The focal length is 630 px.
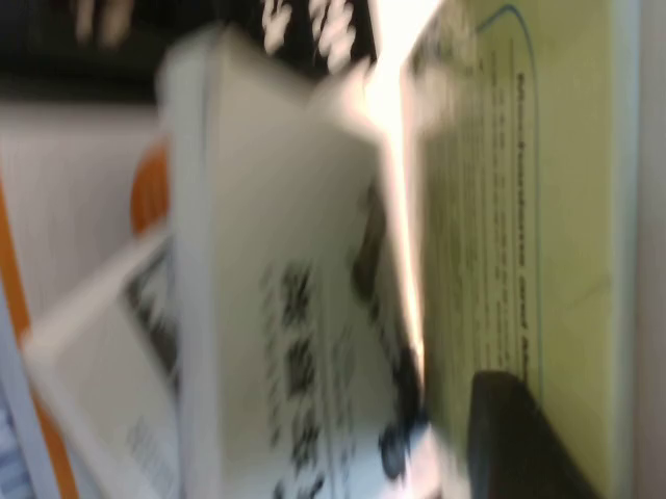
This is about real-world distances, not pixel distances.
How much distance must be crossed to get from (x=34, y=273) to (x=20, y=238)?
1.3 centimetres

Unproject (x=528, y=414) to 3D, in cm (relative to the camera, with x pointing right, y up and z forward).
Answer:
(2.9, -2.3, 9.3)

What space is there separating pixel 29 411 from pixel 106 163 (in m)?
0.094

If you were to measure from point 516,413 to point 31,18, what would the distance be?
212mm

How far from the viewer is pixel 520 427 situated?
8.9 cm

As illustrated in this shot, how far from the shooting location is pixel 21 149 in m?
0.214

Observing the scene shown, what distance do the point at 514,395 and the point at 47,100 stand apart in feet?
0.683

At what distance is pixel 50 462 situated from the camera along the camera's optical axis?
21.8 cm

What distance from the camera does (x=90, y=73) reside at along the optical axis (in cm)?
24.9

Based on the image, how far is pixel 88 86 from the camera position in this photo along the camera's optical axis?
0.249 meters

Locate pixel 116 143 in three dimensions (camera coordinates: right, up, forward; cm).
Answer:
(-8.4, 4.5, 24.9)

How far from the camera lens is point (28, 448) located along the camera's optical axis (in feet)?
0.713

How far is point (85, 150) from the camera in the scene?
237mm

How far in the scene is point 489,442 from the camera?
88mm

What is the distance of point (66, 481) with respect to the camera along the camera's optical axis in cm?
22.0

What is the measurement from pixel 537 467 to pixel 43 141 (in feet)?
0.663

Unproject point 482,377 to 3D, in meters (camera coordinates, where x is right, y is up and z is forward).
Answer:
(0.026, -0.021, 0.108)
